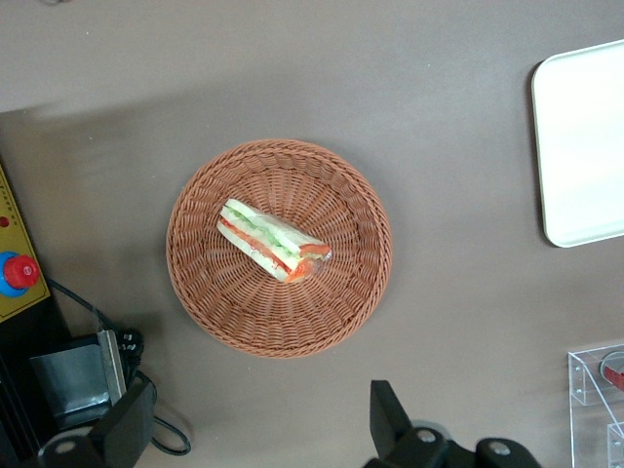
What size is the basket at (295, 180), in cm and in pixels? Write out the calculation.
Physical size ≈ 28.8 cm
Opposite edges: (167, 248), (391, 248)
Size in pixels = 391 − 167 = 224 px
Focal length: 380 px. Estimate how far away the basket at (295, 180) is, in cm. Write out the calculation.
Distance from the camera = focal length × physical size / size in pixels = 380 × 28.8 / 224 = 48.9 cm
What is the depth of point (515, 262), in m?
0.558
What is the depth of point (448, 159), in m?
0.527
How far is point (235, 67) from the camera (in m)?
0.496
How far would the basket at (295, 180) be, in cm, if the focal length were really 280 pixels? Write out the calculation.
Distance from the camera = focal length × physical size / size in pixels = 280 × 28.8 / 224 = 36.0 cm
